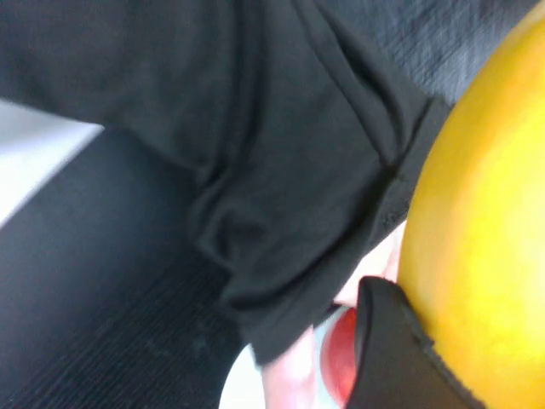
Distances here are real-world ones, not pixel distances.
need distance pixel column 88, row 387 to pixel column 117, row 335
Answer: 0.045 m
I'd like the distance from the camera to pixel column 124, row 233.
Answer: 0.407 m
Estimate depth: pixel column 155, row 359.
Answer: 0.396 m
